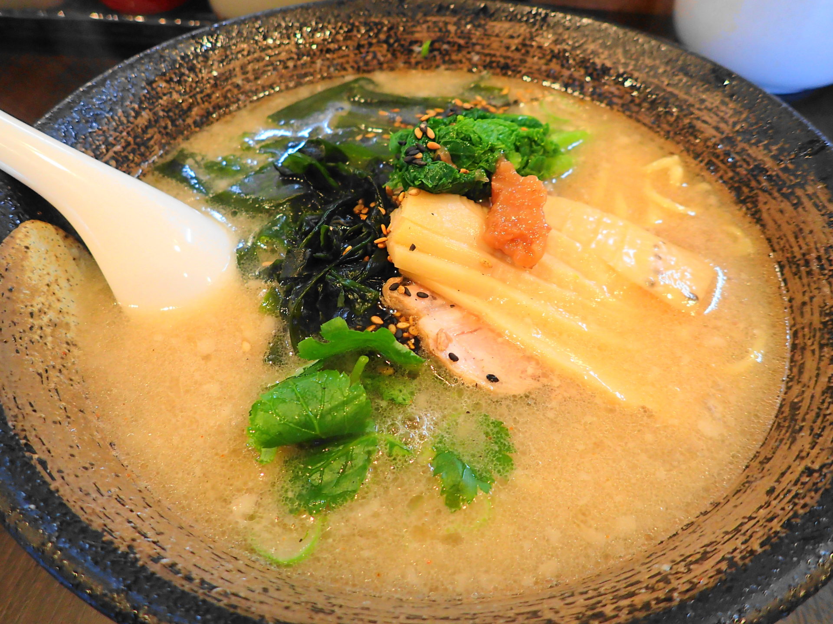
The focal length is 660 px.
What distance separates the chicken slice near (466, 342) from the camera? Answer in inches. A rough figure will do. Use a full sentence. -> The distance between the lens and the chicken slice near (466, 342) is 7 in.
